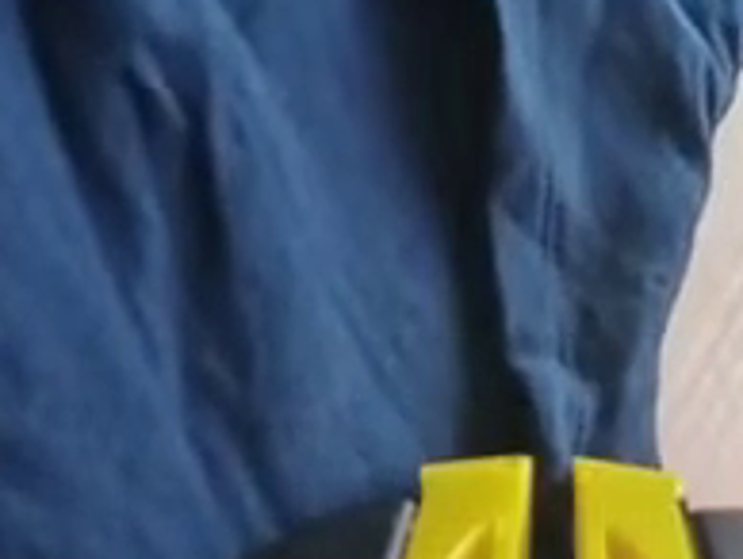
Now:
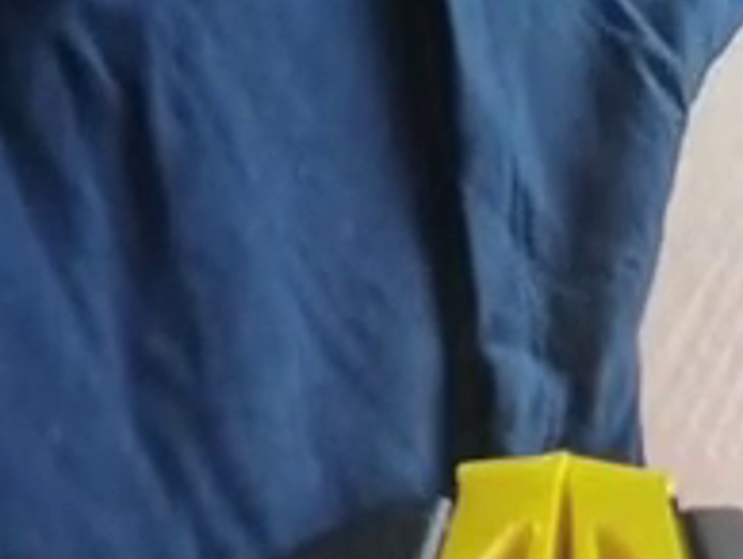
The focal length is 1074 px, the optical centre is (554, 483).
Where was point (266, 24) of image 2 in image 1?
[318, 50]
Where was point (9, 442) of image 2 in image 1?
[75, 454]
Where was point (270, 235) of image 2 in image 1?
[316, 256]
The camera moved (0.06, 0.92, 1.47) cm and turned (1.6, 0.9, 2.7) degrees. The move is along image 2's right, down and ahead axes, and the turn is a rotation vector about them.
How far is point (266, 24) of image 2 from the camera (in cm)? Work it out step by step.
In image 1: (318, 50)
Lens distortion: too large to triangulate
Depth by eye ≈ 20.4 cm
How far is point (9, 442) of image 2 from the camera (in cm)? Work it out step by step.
In image 1: (75, 454)
Lens distortion: too large to triangulate
Depth by eye ≈ 14.2 cm
